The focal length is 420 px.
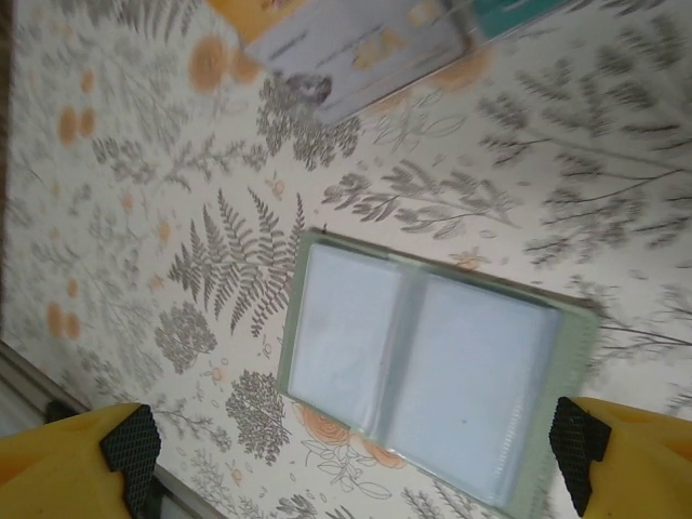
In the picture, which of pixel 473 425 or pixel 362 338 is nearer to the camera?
pixel 473 425

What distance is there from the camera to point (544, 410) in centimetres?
18.5

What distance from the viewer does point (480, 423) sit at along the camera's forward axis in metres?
0.195

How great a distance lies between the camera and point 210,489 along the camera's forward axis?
1.031 feet

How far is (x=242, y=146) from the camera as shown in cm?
28.4

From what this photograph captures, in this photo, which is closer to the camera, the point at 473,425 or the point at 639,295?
the point at 639,295

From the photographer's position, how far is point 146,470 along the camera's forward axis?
0.091 m

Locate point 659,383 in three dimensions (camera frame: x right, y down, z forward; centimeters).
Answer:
(12.1, 4.8, 16.3)

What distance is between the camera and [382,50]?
7.71 inches

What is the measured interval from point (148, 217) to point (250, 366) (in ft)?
0.515

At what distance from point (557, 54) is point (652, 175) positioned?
0.211 ft

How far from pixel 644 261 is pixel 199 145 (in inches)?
11.09

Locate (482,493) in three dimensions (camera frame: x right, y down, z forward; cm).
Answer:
(6.4, 11.2, 20.1)

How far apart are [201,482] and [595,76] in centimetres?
35.8

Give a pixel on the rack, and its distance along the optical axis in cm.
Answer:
(465, 378), 19.7 cm

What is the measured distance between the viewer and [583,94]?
174 millimetres

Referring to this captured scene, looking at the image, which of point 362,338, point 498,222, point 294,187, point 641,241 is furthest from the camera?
point 294,187

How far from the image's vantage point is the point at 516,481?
0.633 feet
